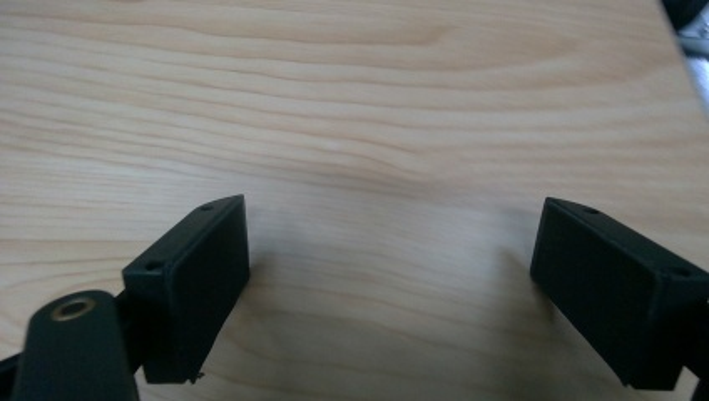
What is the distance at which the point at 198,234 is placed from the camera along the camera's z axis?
0.225 feet

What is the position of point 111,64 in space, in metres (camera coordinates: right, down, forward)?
(-0.094, -0.053, 0.140)

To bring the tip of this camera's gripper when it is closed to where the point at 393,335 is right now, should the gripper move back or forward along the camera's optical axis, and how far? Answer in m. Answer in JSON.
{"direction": "back", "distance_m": 0.017}

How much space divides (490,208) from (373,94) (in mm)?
58

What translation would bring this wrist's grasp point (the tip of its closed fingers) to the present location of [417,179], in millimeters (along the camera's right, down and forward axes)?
(12, -13, 5)

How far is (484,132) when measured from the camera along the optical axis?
0.413 ft

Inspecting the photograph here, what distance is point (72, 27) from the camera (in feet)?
0.492

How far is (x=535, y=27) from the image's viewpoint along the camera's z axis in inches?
5.97

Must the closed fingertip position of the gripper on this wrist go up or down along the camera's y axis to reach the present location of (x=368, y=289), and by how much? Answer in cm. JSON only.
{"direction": "down", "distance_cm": 1.8}

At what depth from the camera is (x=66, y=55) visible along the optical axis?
14.2cm

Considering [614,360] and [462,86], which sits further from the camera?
[462,86]

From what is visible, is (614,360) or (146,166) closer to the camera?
(614,360)

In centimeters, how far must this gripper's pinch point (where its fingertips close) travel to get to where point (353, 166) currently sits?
2.1

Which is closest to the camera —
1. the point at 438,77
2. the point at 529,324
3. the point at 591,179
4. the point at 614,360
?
the point at 614,360

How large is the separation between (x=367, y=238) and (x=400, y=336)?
0.029 m

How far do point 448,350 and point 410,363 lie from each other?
0.011 meters

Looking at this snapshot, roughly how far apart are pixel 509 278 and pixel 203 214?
0.082 metres

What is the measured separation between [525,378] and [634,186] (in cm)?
7.3

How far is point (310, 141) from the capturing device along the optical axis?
0.406ft

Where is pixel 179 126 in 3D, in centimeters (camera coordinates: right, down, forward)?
(-6.1, -2.6, 12.6)

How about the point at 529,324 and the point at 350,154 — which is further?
the point at 350,154

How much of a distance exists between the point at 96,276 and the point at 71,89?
0.078 meters

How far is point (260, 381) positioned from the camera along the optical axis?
0.294ft

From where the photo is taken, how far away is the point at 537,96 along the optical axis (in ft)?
0.440

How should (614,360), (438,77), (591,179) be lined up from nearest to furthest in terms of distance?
(614,360), (591,179), (438,77)

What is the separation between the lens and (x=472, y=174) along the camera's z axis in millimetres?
118

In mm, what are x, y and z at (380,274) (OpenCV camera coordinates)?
(7, 21, 102)
